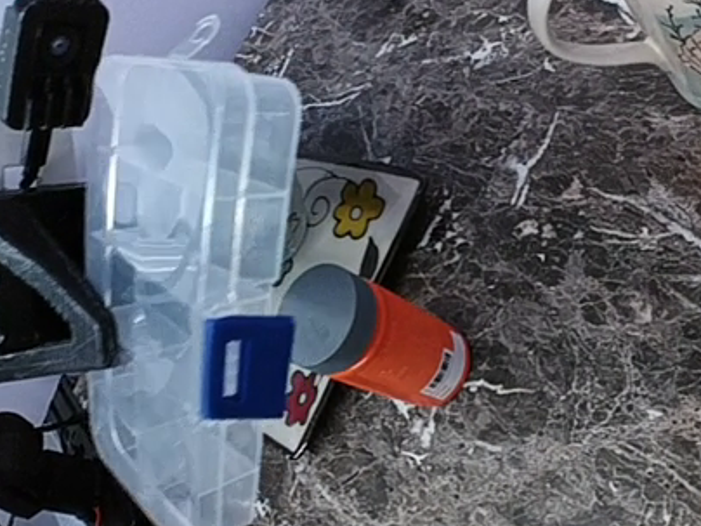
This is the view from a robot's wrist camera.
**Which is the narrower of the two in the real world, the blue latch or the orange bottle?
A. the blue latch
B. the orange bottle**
A. the blue latch

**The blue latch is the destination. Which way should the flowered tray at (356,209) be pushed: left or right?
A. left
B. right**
A. left

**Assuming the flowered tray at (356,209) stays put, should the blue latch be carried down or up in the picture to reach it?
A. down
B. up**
B. up

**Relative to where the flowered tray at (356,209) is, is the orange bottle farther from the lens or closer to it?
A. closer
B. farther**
A. closer

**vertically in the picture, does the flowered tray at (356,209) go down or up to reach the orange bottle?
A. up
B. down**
B. down

